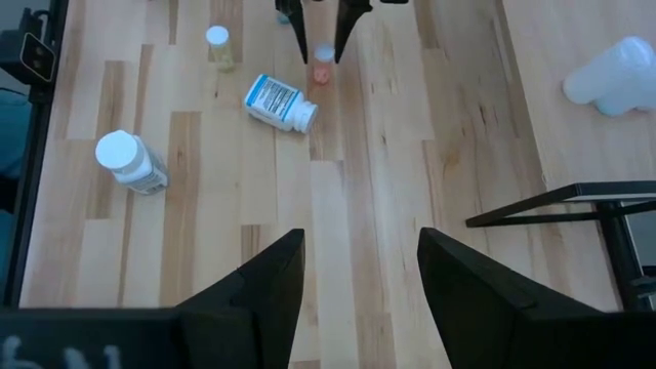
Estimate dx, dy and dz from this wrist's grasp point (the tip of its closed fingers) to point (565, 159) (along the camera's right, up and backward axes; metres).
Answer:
(0.207, 0.044, -0.200)

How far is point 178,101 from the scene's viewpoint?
1.422 ft

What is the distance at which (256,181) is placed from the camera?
0.418 meters

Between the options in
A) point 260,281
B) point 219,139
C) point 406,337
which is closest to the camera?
point 260,281

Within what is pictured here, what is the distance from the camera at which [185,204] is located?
400 millimetres

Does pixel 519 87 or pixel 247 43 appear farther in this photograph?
pixel 247 43

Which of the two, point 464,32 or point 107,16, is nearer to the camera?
point 107,16

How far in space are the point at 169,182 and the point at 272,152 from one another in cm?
13.0

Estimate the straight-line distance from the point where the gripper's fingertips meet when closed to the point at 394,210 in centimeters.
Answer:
32.7

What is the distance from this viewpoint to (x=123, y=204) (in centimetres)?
39.1

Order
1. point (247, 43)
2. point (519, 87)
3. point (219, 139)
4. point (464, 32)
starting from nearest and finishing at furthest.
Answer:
1. point (519, 87)
2. point (219, 139)
3. point (247, 43)
4. point (464, 32)

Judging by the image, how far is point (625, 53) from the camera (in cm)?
27.9

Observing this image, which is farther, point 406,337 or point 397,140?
point 397,140

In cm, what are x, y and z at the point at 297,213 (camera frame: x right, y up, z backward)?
(-4.5, -3.4, -41.3)

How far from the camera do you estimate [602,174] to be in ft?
1.013

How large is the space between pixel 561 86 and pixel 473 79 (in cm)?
17.8

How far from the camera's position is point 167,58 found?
0.448 m

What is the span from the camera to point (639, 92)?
29.2cm

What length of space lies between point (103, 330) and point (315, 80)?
461 mm

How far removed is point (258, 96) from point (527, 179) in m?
0.381

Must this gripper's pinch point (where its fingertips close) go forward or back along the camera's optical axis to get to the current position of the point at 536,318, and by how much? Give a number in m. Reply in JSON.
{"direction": "back", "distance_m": 0.055}

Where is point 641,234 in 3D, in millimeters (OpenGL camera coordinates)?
(411, -64, -440)

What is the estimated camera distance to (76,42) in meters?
0.438

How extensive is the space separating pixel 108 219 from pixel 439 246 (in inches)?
16.38

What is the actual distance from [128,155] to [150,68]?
17.8 centimetres

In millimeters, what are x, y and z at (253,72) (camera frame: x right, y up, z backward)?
(-111, 158, -458)

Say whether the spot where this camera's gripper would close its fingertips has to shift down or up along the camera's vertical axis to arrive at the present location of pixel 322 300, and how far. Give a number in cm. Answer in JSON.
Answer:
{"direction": "down", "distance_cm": 11.5}
